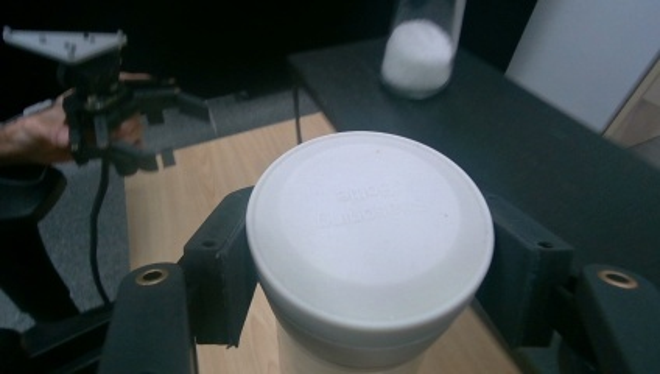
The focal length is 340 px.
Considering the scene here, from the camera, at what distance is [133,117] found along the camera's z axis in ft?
1.517

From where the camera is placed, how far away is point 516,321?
0.272 feet

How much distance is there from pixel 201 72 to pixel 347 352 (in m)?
1.099

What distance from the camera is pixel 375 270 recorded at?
7.9 cm

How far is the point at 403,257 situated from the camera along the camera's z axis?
8.1 centimetres

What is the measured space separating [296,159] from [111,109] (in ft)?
1.432

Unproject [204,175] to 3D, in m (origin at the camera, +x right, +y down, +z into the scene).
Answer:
(-0.255, -0.023, 0.690)

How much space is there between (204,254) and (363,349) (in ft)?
0.135

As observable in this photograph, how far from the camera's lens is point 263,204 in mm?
90

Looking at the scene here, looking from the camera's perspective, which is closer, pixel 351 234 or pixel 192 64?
pixel 351 234

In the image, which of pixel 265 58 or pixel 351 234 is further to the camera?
pixel 265 58

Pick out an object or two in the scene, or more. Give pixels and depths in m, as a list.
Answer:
- lid [369,226]: 0.087 m

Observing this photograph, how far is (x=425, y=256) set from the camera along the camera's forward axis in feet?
0.266

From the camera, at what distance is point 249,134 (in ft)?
2.598

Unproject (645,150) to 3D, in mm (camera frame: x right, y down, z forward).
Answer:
(1554, -179, 1655)

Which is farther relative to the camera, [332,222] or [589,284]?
[332,222]

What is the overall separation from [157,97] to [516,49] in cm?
178.8

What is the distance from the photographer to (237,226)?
0.086 meters
